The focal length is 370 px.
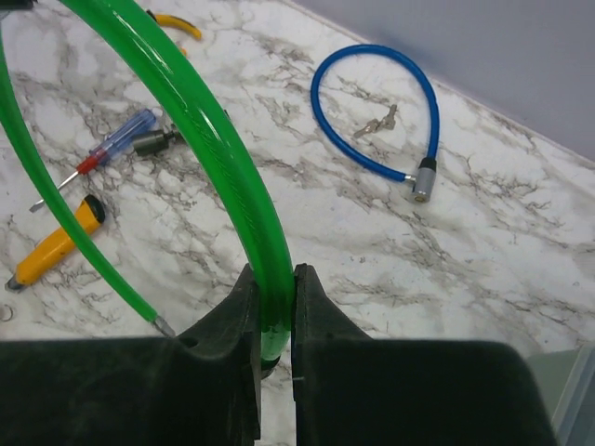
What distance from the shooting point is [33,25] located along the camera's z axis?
1.790 feet

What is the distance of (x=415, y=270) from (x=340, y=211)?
117 mm

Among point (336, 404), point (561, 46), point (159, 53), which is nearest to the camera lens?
point (336, 404)

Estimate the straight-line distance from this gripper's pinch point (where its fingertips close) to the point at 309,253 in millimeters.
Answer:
300

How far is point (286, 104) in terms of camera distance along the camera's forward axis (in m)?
0.512

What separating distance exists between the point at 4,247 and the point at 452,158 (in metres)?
0.585

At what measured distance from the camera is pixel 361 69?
0.533m

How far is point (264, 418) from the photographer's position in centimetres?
9.8

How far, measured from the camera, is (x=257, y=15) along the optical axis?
1.838 ft

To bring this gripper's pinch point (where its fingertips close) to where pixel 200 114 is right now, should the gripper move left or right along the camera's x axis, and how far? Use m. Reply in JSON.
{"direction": "left", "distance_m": 0.019}

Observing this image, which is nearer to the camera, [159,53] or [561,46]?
[159,53]

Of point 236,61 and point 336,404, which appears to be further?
point 236,61

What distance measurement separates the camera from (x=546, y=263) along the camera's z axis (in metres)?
0.450

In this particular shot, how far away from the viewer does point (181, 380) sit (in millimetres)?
45

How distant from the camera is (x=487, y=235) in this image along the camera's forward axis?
1.508ft

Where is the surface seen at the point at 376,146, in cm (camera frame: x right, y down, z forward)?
(10.3, -10.8, 49.5)

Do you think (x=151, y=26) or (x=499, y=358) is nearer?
(x=499, y=358)

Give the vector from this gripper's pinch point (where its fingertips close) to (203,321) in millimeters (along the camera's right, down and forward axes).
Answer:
(-18, 4, -59)

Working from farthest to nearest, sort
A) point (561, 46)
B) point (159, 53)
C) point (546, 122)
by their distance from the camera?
point (546, 122)
point (561, 46)
point (159, 53)

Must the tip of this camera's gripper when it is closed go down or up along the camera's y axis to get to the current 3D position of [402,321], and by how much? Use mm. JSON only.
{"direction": "down", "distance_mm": 92}

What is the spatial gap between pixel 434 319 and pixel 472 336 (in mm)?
48

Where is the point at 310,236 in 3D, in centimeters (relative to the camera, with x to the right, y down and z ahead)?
(1.2, 1.3, 45.5)

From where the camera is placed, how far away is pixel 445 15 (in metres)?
0.455

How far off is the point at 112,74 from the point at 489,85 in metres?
0.535

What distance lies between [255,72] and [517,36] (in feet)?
1.109

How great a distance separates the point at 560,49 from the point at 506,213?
196mm

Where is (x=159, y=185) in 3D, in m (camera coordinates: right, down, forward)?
(-0.183, -0.052, 0.472)
